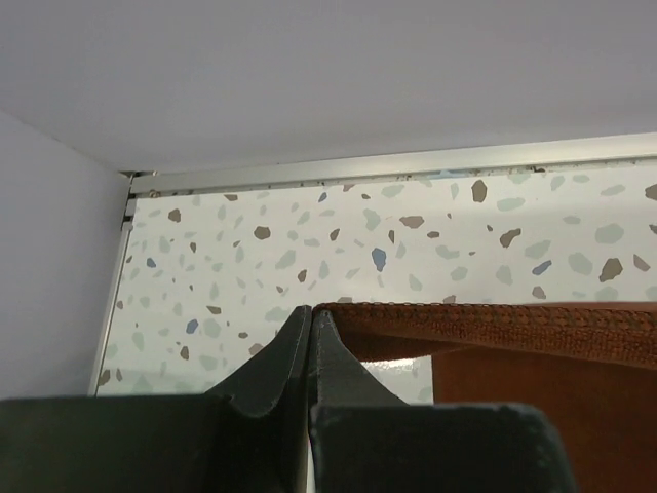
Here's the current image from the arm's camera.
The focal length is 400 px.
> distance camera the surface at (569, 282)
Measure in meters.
0.299 m
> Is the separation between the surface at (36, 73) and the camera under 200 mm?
No
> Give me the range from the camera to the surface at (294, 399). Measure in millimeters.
74 mm
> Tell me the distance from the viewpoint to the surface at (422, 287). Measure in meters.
0.335 m
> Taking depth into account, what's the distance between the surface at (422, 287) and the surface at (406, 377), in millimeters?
74 mm
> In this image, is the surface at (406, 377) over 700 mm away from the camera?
No
